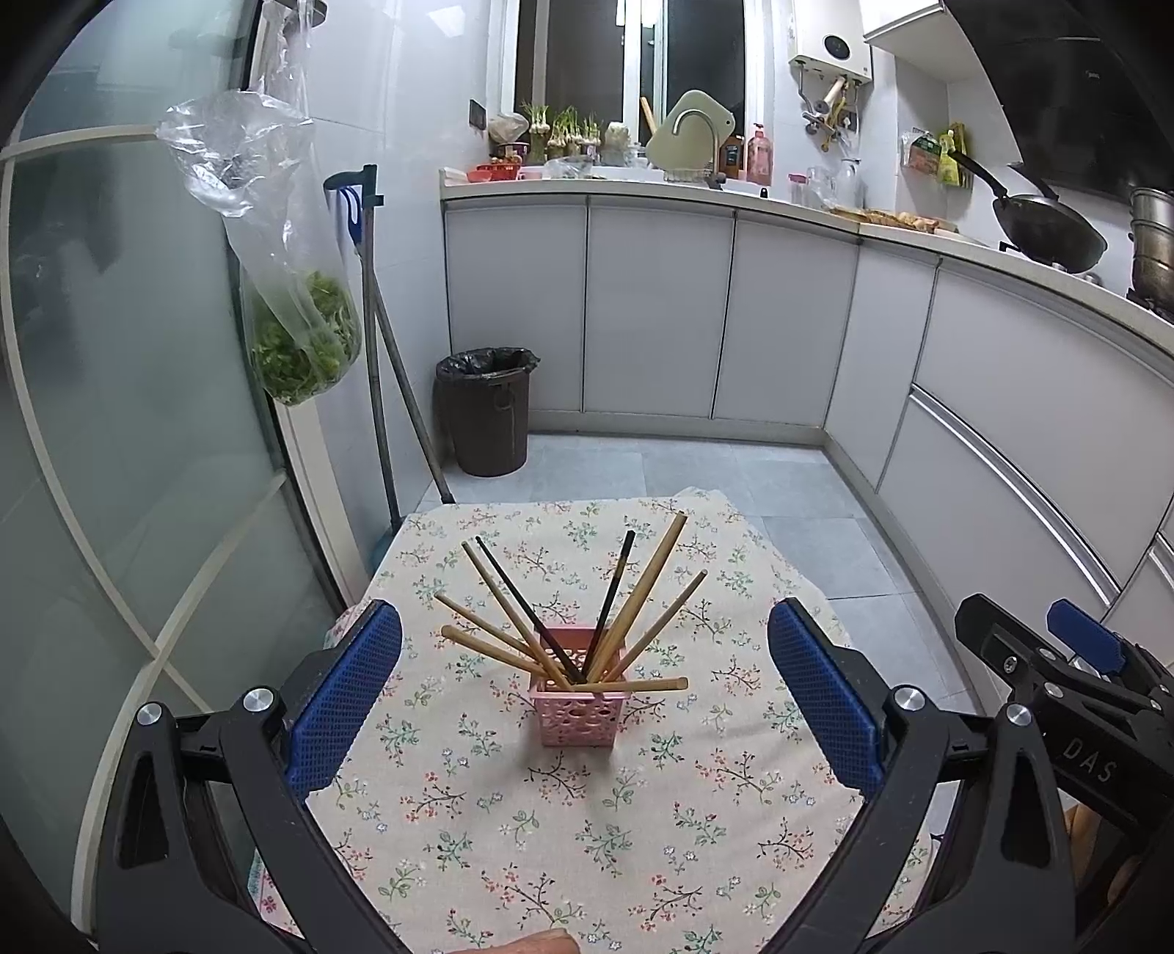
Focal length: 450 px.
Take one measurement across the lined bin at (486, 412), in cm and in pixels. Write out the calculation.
Real span ~ 37.6 cm
Edges: (472, 476), (490, 347)
Apparent span = sqrt((490 - 472)**2 + (476 - 347)**2) = 130 px
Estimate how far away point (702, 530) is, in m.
0.64
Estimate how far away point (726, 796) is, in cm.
32.4
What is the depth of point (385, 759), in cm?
34.1
